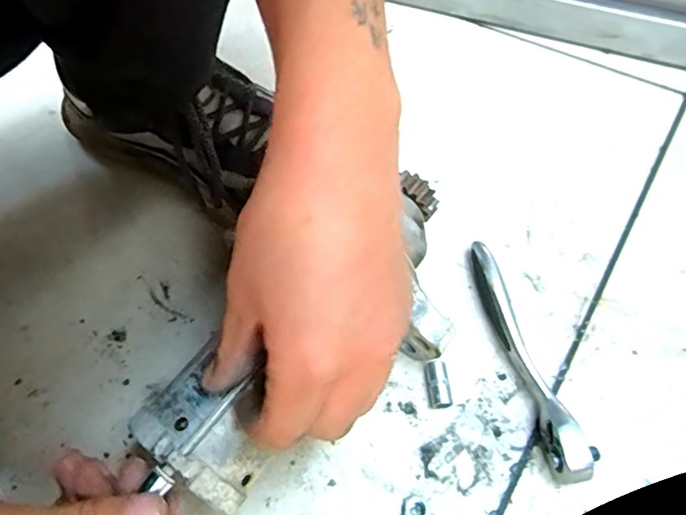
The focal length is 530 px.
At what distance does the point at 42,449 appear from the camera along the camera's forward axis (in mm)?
306

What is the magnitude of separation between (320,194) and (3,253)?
30.9 cm

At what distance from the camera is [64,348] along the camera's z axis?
33.9cm

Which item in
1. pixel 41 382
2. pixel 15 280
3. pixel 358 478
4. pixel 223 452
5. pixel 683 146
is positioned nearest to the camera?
pixel 223 452

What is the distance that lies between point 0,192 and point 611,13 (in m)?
0.514

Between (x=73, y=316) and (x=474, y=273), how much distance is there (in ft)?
0.874

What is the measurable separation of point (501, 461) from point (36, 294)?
1.040ft

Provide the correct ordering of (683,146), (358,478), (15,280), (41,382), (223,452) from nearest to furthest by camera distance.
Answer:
(223,452), (358,478), (41,382), (15,280), (683,146)

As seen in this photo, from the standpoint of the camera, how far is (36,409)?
0.319 m

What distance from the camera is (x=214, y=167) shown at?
326mm

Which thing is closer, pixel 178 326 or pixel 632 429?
pixel 632 429

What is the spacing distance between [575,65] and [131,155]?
0.382m

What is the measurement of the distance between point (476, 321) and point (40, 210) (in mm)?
330

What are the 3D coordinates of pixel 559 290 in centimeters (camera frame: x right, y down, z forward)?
(14.0, 2.2, 34.4)

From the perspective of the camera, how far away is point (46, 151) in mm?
432

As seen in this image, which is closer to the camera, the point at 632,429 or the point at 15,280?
the point at 632,429

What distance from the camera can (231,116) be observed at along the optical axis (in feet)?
1.134

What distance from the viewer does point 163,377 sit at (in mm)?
326

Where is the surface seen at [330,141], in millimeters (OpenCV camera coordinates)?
(-5, -42, 189)

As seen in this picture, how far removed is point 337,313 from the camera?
0.177 meters

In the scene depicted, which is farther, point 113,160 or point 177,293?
point 113,160

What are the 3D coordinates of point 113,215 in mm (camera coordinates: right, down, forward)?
(-172, -31, 391)

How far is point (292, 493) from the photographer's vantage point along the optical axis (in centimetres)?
28.8
